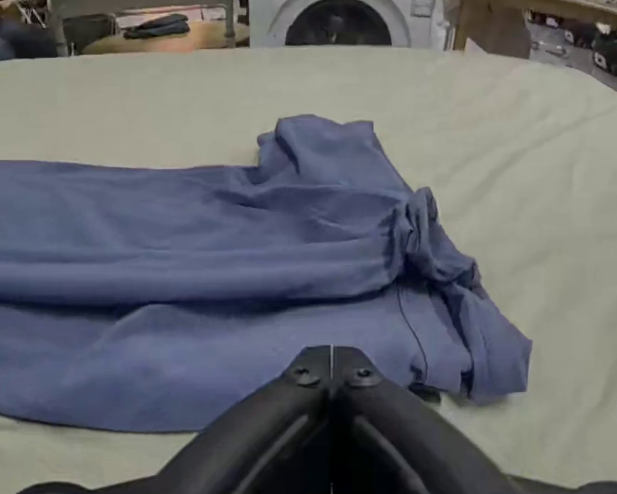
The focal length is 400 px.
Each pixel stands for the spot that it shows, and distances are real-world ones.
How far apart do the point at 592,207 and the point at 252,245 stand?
33.0 centimetres

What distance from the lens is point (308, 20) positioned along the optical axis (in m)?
1.118

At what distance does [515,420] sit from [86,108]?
2.085 feet

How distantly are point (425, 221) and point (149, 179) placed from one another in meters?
0.254

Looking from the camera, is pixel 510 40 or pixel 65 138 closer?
pixel 65 138

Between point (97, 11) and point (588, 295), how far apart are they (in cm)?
164.1

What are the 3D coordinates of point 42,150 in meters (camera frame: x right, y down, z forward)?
(-0.332, -0.105, 0.423)

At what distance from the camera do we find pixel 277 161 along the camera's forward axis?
34.2 centimetres

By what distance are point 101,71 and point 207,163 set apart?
0.518m

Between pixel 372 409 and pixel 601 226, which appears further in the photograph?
pixel 601 226

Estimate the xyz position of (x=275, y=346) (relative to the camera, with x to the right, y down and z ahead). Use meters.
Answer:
(-0.019, 0.056, 0.226)

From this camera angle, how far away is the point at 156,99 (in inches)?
21.93

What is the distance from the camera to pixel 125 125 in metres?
0.475

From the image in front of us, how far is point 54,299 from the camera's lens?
24.0 cm

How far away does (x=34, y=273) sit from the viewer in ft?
0.805

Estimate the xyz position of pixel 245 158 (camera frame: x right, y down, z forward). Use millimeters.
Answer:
(-67, -90, 408)

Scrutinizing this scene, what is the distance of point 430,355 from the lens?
0.215 m

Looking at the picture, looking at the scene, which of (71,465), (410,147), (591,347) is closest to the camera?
(71,465)

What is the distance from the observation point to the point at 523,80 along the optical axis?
0.662 meters

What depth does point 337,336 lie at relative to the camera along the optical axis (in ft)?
0.746

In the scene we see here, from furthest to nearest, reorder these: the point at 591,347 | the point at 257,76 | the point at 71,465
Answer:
the point at 257,76 → the point at 591,347 → the point at 71,465

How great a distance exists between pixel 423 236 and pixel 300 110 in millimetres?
335
